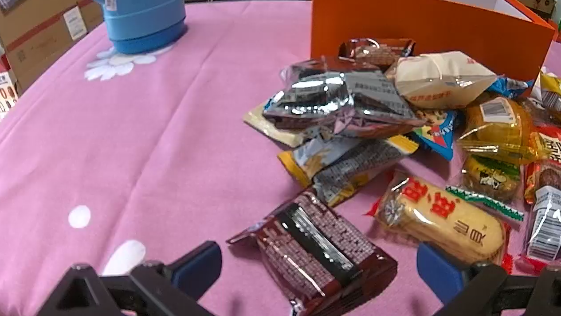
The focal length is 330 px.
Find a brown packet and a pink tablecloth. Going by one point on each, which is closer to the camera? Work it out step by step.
Brown packet: at (315, 256), depth: about 17.4 cm
Pink tablecloth: at (120, 136), depth: about 28.1 cm
Depths: 17.4 < 28.1
Closer to the camera: brown packet
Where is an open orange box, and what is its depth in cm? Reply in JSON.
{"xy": [431, 20], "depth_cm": 32.5}
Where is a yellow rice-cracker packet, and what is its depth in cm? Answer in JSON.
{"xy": [444, 220], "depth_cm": 20.1}
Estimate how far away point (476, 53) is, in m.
0.348
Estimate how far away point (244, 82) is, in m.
0.356
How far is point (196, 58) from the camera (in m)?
0.400
